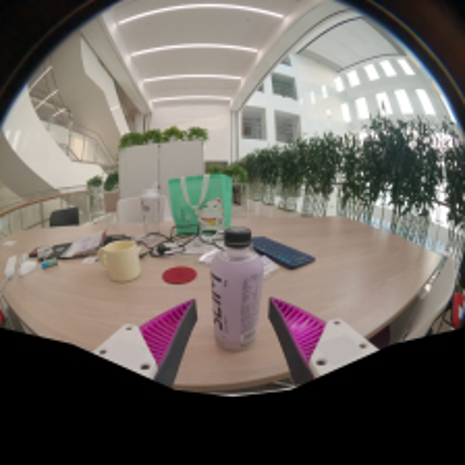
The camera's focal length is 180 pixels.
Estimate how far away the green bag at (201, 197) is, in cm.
78.3
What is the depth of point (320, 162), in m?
2.54
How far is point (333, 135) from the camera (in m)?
2.29
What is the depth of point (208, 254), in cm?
56.3
